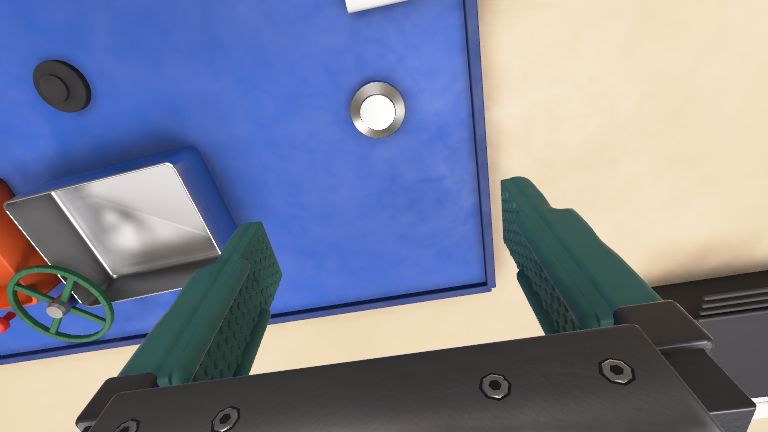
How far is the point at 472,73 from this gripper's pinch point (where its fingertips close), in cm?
28.8

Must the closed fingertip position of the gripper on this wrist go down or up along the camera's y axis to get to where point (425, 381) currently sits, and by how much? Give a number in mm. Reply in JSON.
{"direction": "down", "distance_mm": 21}

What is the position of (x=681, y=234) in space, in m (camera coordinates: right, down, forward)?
(0.398, 0.025, 0.503)

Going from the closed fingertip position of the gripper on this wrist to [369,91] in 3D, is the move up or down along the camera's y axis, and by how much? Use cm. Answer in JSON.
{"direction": "up", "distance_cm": 13.4}

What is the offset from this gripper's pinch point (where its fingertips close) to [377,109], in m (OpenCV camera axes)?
(-0.007, -0.117, 0.237)

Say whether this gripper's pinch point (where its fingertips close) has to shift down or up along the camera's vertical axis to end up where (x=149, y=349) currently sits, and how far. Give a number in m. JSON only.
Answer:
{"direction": "down", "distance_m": 0.027}

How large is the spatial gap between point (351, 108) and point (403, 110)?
5.5 centimetres

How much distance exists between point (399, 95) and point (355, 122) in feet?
0.179

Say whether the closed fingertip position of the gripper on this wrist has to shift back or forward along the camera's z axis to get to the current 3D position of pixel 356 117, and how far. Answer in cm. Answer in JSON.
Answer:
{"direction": "forward", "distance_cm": 24.7}

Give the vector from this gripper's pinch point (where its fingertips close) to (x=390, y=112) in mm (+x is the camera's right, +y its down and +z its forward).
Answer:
(7, -114, 239)

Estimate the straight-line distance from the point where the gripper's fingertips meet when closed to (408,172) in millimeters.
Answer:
296

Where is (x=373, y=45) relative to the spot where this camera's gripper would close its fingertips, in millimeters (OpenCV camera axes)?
(-11, -178, 225)

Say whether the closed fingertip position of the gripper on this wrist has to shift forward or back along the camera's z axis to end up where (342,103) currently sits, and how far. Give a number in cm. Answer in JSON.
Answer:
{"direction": "forward", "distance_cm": 25.2}

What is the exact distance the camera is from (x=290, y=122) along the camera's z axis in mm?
415

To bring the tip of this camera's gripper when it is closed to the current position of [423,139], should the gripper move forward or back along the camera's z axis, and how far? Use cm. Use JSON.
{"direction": "forward", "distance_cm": 27.1}

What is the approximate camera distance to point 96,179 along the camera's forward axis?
38.2 centimetres

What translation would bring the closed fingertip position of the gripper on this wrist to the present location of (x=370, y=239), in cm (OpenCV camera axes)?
(-1.8, 2.5, 33.3)

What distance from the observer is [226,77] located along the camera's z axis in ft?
1.287

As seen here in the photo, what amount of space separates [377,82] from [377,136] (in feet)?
0.184

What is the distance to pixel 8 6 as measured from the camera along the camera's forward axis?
14.23 inches
